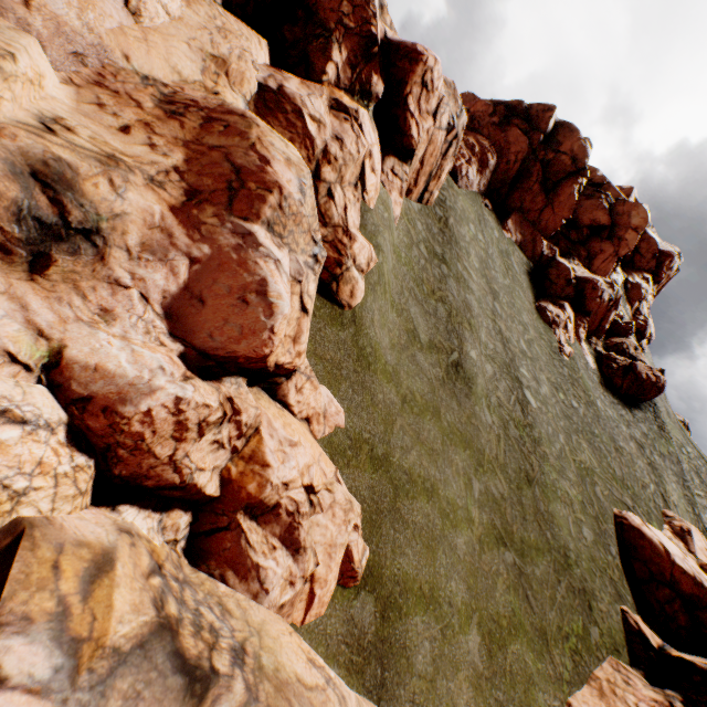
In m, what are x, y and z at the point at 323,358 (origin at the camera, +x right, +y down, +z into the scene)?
(-1.01, 0.17, 11.80)

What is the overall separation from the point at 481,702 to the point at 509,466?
1028 centimetres

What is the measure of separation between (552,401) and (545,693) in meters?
18.5

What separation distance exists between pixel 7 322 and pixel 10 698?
3.95 metres

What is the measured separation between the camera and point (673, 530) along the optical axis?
26.9 m

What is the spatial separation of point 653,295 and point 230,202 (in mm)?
72996

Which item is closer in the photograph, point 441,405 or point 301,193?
point 301,193

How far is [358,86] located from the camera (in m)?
15.8

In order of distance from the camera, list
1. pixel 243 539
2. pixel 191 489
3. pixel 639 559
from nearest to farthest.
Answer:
pixel 191 489 → pixel 243 539 → pixel 639 559

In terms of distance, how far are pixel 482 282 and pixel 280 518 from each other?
2304cm

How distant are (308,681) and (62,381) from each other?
6.20 metres

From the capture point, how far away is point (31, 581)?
379 cm

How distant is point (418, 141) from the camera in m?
18.5

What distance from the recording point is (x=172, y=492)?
652cm

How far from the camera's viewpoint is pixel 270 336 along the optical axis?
6.62m

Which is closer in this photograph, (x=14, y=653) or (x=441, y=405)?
(x=14, y=653)

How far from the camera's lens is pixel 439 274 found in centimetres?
2109

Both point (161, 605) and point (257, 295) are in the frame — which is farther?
point (257, 295)

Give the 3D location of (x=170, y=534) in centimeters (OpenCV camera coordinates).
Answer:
(-357, 353, 691)

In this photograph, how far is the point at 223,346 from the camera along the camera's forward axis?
6.43 meters

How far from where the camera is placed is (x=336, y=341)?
487 inches

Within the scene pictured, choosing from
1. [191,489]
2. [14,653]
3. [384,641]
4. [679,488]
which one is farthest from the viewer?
[679,488]

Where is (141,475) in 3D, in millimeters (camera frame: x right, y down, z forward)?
(-3546, 2046, 5926)
